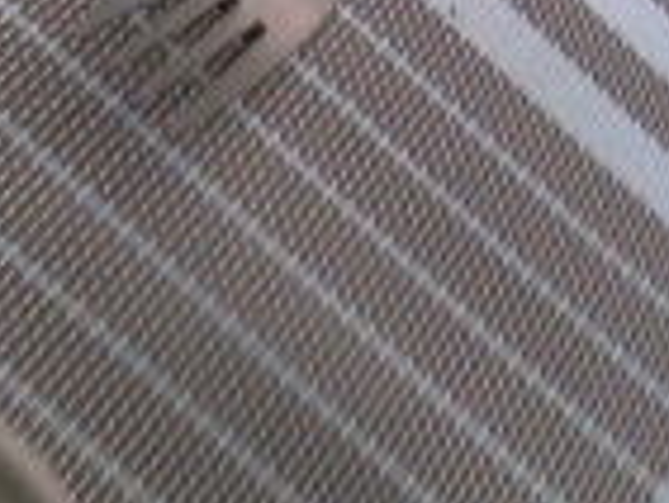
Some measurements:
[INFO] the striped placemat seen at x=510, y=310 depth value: 16 cm.
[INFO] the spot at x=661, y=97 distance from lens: 18 cm.
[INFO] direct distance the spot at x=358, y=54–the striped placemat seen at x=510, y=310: 4 cm.
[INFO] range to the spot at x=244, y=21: 15 cm.
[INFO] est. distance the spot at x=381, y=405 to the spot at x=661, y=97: 8 cm.
